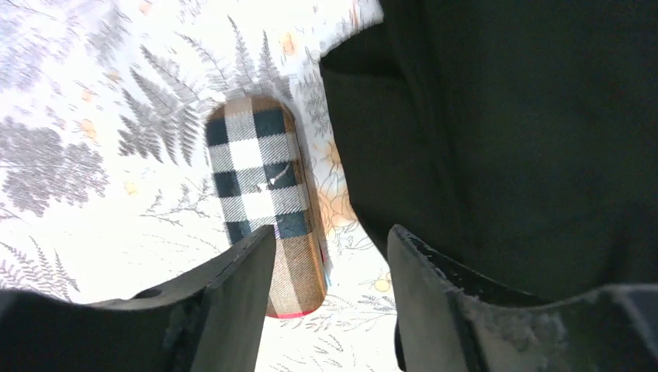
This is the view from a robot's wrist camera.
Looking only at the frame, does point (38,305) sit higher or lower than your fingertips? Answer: lower
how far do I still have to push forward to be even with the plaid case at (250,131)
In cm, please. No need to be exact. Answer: 8
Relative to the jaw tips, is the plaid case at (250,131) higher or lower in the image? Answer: higher
